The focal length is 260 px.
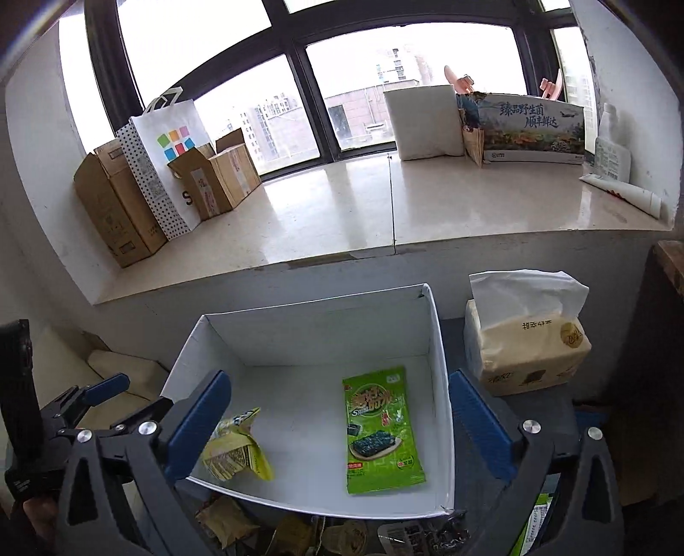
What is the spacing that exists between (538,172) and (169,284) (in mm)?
755

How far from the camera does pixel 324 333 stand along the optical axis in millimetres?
308

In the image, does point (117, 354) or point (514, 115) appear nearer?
point (514, 115)

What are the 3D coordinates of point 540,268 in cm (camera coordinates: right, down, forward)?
(26.6, -3.7, 26.8)

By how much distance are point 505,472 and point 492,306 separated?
20.0 cm

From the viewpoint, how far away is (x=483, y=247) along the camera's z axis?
274mm

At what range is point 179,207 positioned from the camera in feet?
2.006

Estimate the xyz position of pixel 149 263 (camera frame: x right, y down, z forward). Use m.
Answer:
(-0.514, -0.090, 0.586)

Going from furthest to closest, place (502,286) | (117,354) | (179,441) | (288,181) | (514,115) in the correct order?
(117,354) > (288,181) > (514,115) > (502,286) > (179,441)

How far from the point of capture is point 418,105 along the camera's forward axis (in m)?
0.451

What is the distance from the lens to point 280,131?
0.725 meters

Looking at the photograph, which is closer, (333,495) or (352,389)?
(333,495)

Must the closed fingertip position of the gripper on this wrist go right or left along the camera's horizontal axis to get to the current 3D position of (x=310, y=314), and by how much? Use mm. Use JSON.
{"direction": "left", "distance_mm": 31}

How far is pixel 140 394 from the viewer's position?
719mm

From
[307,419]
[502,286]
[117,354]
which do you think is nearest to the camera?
[502,286]

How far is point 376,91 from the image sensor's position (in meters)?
0.600

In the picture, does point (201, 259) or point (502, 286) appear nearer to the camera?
point (502, 286)

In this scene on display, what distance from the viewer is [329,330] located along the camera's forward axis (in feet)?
0.994

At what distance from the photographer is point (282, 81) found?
1.964 ft

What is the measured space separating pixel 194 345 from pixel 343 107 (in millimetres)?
754

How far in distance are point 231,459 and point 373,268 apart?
289 millimetres

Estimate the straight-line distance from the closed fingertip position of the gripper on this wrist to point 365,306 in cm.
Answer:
15.0

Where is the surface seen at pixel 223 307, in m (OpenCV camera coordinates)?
(-0.197, 0.019, 0.427)

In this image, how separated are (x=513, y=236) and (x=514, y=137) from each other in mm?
341

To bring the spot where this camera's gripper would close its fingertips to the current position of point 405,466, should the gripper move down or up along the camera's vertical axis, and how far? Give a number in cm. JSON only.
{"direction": "down", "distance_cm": 12.8}

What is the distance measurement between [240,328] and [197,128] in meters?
0.772

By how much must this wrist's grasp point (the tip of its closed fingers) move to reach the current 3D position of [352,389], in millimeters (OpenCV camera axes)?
(18, 74, 171)
